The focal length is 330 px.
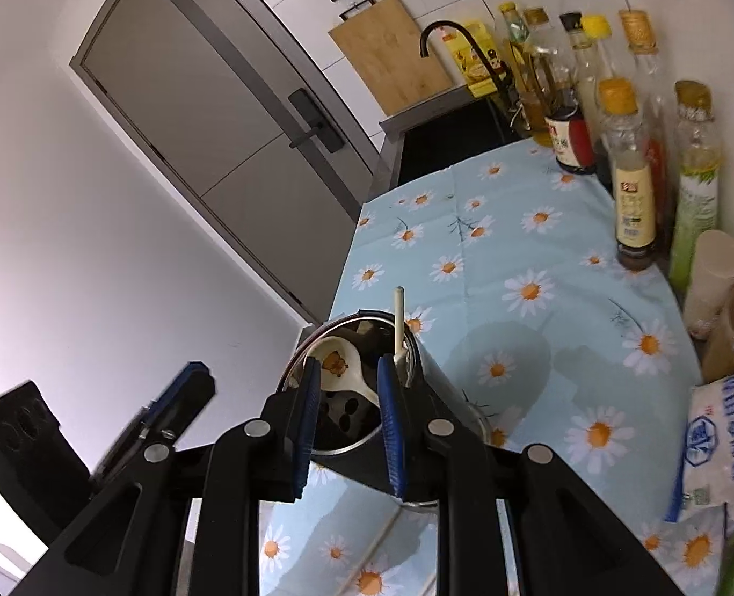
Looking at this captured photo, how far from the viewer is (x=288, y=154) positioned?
120.9 centimetres

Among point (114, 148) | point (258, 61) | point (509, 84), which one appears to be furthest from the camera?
point (114, 148)

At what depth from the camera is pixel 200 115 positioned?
3.571 ft

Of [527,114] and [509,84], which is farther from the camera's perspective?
[509,84]

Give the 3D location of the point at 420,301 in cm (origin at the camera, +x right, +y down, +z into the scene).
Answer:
(7.2, 0.5, 44.3)

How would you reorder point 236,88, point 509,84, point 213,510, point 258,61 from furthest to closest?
point 236,88
point 258,61
point 509,84
point 213,510

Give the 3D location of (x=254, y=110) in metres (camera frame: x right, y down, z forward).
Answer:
(-0.427, -0.724, 1.070)

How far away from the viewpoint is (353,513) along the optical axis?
28.6 centimetres

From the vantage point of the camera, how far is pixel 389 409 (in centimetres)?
8.8

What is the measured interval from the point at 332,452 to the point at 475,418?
165 millimetres

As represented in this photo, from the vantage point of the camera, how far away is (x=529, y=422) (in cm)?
25.9

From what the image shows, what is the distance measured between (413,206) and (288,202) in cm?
91.4

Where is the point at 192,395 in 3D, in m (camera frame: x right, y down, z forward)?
(-0.091, 0.052, 0.150)

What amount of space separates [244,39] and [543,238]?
1.160m

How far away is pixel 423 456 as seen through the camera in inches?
2.84

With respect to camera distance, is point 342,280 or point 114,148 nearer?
point 342,280

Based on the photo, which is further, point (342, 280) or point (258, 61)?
point (258, 61)

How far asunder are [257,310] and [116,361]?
0.860 m

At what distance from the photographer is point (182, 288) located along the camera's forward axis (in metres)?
1.387

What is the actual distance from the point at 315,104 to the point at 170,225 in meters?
0.921

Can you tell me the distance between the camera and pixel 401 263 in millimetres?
520

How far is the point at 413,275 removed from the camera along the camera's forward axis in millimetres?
486

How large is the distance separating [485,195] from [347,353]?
1.333ft
